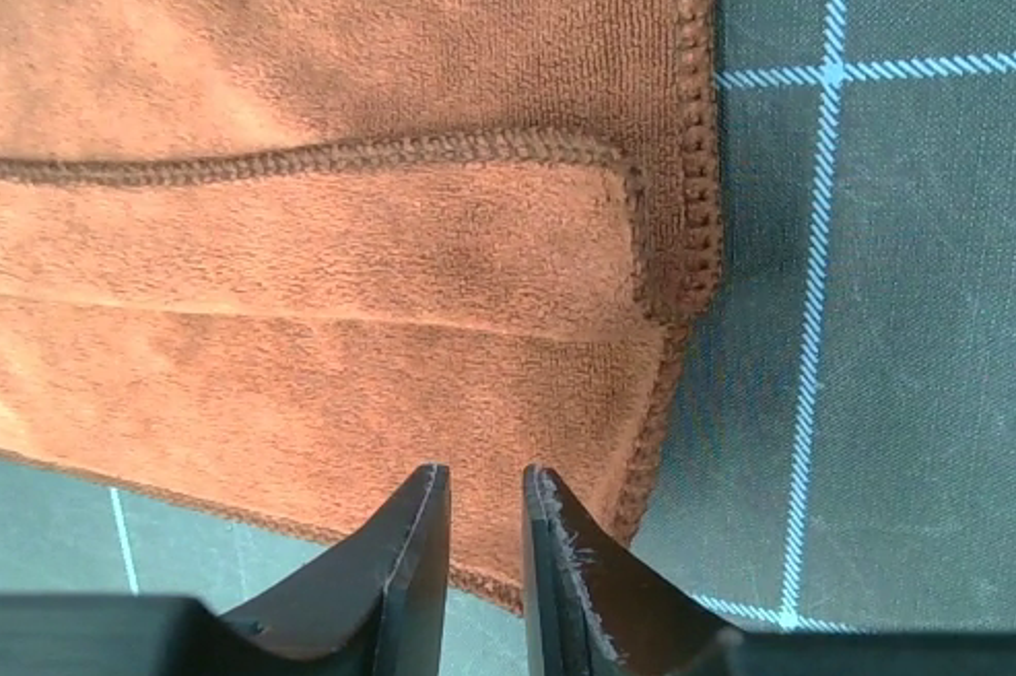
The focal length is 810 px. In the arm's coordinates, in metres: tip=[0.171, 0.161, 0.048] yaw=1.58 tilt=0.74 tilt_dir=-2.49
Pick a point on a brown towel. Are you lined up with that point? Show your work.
Brown towel: at (277, 200)
Where the gripper would land, going straight down: (563, 429)
Offset right in the image ≈ -0.069 m
Offset up in the image ≈ 0.048 m
Image right, in the arm's axes = (cos(yaw), sin(yaw)) = (cos(1.58), sin(1.58)) = (-0.009, 1.000)
Image up, in the arm's axes = (-sin(yaw), cos(yaw)) = (-1.000, -0.009)
Move = offset right * image right + offset up * image up = -0.069 * (-0.009, 1.000) + 0.048 * (-1.000, -0.009) = (-0.047, -0.069) m
Target = tip + move = (0.171, 0.161) + (-0.047, -0.069) = (0.124, 0.092) m
Distance to move = sqrt((-0.047)^2 + (-0.069)^2) = 0.083 m
Lined up (within 0.02 m)? 0.083 >= 0.02, so no
